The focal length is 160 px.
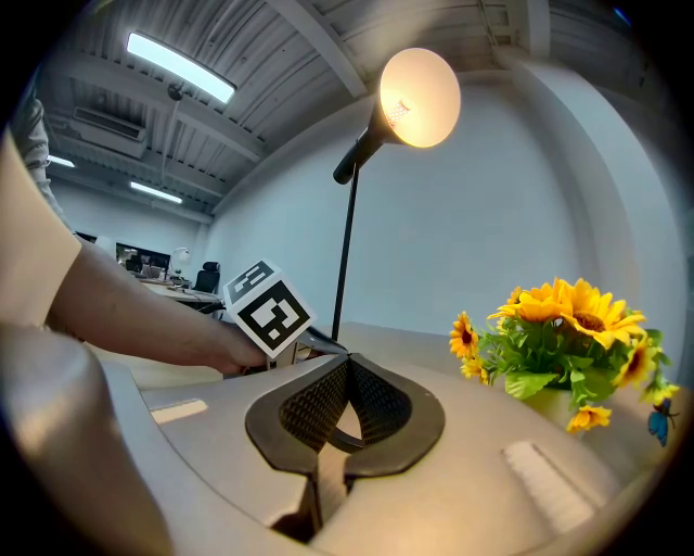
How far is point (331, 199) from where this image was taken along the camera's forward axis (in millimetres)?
1264

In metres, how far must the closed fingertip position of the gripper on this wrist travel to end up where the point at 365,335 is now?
0.536

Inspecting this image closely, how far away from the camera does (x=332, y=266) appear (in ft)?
3.812

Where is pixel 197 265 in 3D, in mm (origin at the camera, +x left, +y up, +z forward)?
(4155, 257, 3593)

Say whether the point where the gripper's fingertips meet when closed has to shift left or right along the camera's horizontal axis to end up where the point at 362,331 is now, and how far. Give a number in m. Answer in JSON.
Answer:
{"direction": "right", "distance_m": 0.068}

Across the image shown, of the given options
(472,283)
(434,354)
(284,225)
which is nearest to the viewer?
(434,354)

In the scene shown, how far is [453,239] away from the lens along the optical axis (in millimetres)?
754

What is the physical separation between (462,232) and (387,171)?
2.173 feet

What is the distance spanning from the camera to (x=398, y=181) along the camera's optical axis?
96.2 centimetres

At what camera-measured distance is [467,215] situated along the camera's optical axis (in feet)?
2.379

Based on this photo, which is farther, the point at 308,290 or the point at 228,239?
the point at 228,239

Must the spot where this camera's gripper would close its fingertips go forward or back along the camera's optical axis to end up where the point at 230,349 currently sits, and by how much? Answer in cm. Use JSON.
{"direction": "forward", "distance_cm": 2.9}

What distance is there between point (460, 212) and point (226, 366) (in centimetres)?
104.7

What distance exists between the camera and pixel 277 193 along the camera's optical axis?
1765 mm

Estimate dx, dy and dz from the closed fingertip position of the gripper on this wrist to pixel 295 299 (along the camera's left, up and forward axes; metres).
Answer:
(0.043, 0.030, 0.044)

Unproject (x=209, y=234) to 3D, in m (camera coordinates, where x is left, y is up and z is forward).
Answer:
(3.607, 1.064, 3.465)

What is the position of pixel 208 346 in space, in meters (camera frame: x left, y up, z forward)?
(0.139, -0.072, 0.127)

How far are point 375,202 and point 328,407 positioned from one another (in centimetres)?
112.0

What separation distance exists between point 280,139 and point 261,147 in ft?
1.147

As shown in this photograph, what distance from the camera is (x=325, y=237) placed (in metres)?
1.234

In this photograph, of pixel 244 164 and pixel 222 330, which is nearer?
pixel 222 330

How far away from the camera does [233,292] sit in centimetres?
14.1

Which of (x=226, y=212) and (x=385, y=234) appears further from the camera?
(x=226, y=212)

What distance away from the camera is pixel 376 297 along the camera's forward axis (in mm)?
933

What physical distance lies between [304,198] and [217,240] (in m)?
2.767

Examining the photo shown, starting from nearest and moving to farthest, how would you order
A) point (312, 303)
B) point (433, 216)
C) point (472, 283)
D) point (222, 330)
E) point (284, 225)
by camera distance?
point (222, 330) → point (472, 283) → point (433, 216) → point (312, 303) → point (284, 225)

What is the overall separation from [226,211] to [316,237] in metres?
3.020
